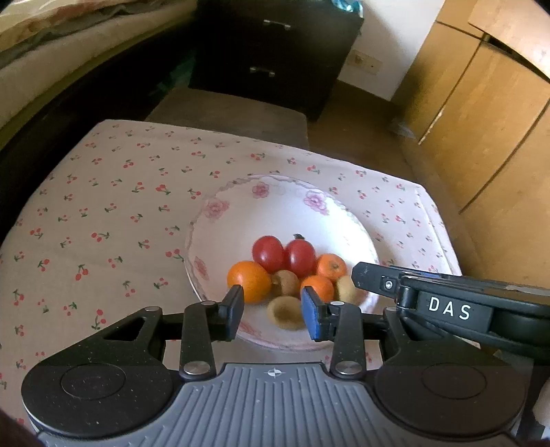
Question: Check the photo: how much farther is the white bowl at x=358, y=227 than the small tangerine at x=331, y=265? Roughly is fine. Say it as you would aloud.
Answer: four centimetres

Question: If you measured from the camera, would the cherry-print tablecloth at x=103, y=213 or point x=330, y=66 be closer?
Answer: the cherry-print tablecloth at x=103, y=213

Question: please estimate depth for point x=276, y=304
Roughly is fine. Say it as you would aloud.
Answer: twenty centimetres

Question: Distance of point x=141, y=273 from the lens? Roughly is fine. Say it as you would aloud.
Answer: twenty-one centimetres

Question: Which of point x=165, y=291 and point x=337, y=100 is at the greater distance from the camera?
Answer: point x=337, y=100

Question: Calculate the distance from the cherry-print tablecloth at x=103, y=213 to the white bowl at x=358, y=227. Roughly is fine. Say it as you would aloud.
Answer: twenty-eight centimetres

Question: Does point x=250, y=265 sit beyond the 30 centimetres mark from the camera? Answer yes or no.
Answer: no

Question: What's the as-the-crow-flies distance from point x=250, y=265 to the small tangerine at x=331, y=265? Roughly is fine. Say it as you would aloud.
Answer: eight centimetres

